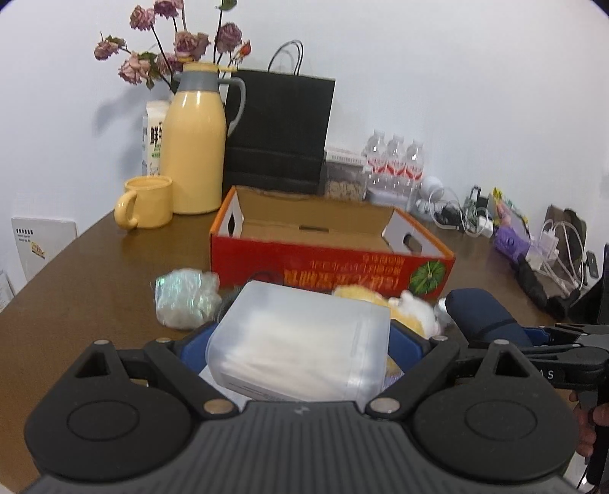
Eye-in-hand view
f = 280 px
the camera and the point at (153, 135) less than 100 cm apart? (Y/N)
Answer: Y
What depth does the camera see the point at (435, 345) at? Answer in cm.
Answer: 10.1 cm
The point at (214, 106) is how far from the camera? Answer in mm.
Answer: 490 mm
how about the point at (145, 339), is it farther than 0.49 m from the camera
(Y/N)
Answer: N
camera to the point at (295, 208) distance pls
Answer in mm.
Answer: 540 mm
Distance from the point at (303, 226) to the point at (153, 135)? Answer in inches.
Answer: 15.7 in
